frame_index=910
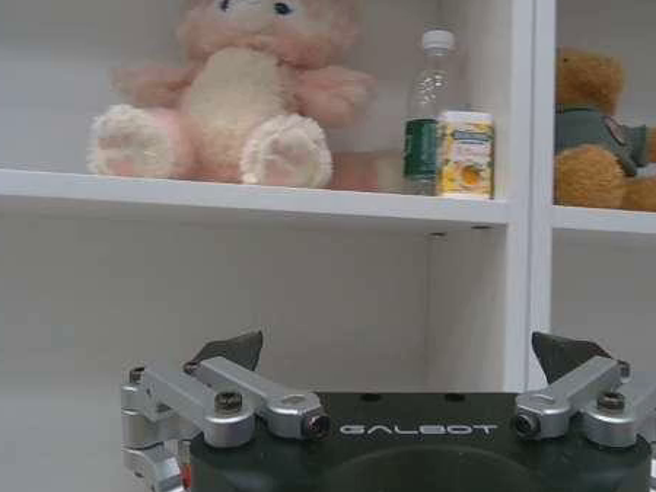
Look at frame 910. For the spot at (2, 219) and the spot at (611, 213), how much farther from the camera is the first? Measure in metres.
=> 0.191 meters
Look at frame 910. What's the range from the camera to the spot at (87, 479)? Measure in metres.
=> 0.647 meters
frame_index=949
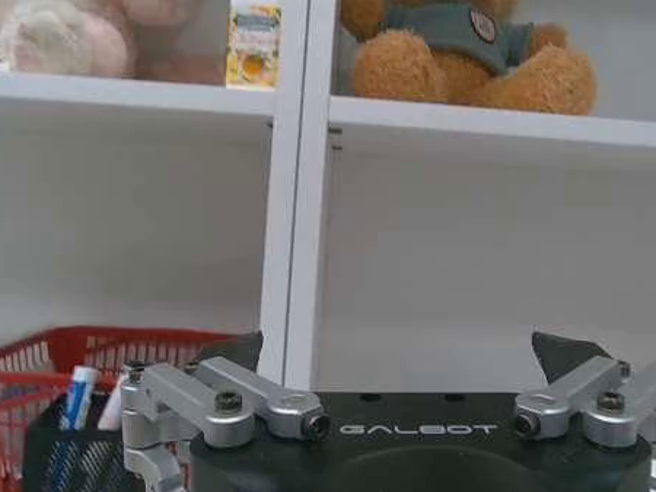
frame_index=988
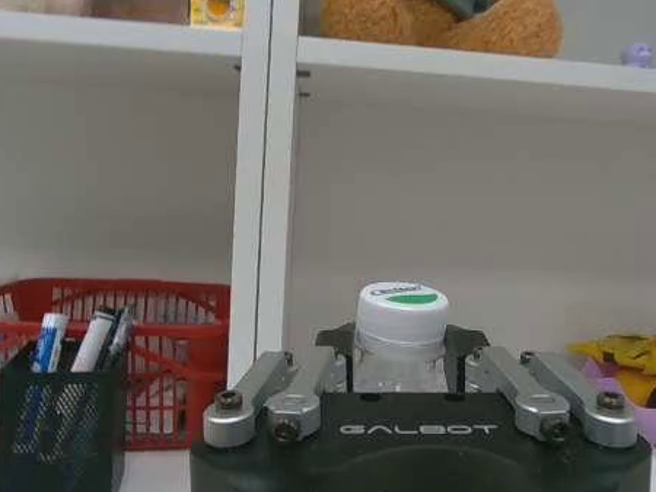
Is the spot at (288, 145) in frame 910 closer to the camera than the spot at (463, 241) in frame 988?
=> yes
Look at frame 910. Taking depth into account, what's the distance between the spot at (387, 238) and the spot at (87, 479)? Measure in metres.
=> 0.420 meters
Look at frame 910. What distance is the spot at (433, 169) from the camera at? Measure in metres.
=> 0.525 meters
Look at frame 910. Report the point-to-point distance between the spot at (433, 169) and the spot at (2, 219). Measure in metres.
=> 0.469 meters
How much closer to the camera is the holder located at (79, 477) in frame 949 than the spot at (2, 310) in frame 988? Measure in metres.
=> 0.195 meters
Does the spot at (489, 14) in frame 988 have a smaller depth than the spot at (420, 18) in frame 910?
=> yes
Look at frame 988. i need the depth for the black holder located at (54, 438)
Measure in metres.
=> 0.398 meters
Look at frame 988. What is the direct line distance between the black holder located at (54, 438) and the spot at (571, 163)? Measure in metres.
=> 0.576 meters
